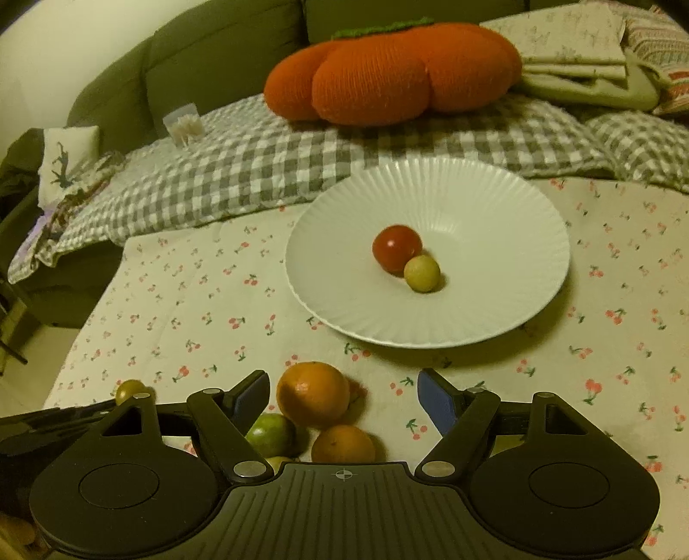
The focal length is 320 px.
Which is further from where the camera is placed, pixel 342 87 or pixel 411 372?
pixel 342 87

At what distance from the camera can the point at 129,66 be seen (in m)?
0.720

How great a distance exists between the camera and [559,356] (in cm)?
16.9

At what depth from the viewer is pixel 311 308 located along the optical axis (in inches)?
7.70

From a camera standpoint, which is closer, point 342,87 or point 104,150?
point 342,87

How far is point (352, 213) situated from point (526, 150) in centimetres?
20.5

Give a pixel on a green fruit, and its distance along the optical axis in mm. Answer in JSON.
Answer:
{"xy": [271, 433], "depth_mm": 165}

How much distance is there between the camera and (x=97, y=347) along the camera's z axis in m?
0.291

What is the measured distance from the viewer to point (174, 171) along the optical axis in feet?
1.320

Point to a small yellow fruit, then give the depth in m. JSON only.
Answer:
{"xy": [421, 273], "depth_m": 0.214}

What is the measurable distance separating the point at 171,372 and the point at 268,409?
109 millimetres

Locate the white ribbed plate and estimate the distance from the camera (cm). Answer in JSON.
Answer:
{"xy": [430, 181], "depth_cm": 27.9}

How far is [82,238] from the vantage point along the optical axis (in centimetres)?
47.2

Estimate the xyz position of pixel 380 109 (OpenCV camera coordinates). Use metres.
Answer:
(0.035, -0.190, 0.284)

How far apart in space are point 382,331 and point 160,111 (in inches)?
42.19

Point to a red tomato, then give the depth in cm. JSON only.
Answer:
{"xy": [396, 247], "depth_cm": 22.8}

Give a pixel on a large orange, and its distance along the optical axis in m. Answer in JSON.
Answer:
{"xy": [312, 401], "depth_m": 0.164}

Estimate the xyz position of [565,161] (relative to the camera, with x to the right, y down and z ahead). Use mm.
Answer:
(231, -143, 258)

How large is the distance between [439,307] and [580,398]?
111mm

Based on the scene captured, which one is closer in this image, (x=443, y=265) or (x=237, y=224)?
(x=443, y=265)

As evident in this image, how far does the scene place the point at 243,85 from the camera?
70.5cm

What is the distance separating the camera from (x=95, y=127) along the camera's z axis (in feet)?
2.517
